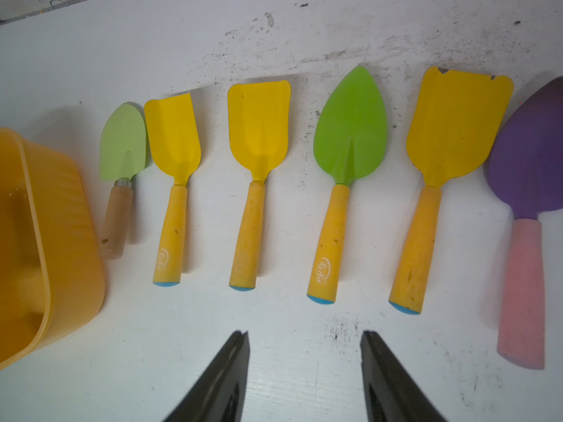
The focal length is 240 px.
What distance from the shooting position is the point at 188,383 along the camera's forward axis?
0.27 meters

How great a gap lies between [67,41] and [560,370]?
685 mm

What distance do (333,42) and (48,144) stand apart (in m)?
0.42

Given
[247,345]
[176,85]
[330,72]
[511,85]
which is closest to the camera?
[247,345]

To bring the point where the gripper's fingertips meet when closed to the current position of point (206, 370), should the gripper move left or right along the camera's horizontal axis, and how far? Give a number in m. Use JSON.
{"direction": "left", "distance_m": 0.031}

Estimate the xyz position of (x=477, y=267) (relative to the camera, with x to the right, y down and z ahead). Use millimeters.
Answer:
(175, 47, 199)

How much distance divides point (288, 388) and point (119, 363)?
20.6 cm

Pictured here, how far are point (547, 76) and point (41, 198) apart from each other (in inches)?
20.40

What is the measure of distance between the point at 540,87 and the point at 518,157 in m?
0.07

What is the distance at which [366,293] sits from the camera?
222mm

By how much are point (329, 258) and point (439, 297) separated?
0.11 metres

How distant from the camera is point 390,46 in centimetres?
24.0

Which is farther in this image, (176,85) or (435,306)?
(176,85)

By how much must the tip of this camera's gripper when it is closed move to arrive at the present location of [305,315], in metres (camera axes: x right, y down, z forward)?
(0.018, 0.048, 0.142)

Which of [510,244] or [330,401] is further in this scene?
[330,401]

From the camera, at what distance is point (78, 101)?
0.36 meters

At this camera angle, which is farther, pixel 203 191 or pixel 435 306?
pixel 203 191

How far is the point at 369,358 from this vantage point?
86 mm

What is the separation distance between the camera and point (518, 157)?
191 mm

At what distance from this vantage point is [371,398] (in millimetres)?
84

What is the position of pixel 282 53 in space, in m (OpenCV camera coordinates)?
(0.002, -0.171, 0.275)

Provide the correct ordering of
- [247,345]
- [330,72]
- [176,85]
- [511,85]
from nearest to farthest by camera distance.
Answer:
[247,345] < [511,85] < [330,72] < [176,85]

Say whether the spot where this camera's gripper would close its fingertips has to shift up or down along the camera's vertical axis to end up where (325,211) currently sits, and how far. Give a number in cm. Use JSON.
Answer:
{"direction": "up", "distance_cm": 5.0}

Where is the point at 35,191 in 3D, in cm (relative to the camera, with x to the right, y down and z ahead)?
(-26.2, -2.0, 27.1)

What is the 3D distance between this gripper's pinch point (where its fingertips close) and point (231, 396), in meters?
0.03

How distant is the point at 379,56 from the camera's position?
24.3 centimetres

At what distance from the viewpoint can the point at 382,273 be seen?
220 millimetres
